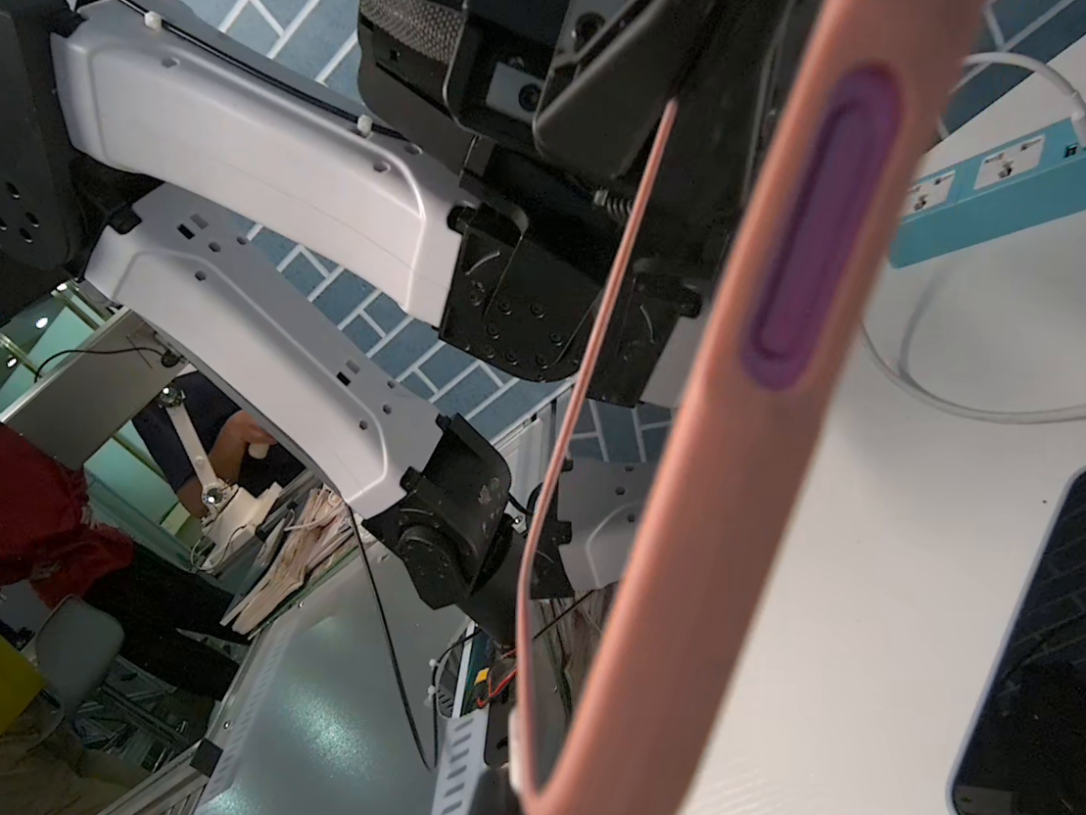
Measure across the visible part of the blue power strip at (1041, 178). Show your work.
Physical size ≈ 5.2 cm
Endpoints: (1025, 136), (1057, 218)
Apparent size = sqrt((1057 - 1025)^2 + (218 - 136)^2) = 88 px
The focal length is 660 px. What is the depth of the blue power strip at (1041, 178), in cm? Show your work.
Depth = focal length * physical size / apparent size = 660 * 5.2 / 88 = 39.0 cm
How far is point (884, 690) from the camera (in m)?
0.268
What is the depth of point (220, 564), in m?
1.202
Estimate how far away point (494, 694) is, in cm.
42.5
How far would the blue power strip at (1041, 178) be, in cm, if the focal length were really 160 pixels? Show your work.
Depth = focal length * physical size / apparent size = 160 * 5.2 / 88 = 9.5 cm
